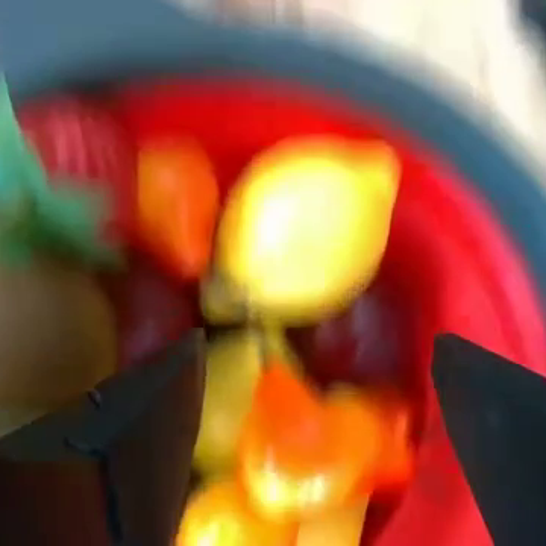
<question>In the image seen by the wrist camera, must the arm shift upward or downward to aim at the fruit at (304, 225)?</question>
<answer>Up.</answer>
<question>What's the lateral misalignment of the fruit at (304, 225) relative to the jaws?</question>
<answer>Left: 0.004 m.</answer>
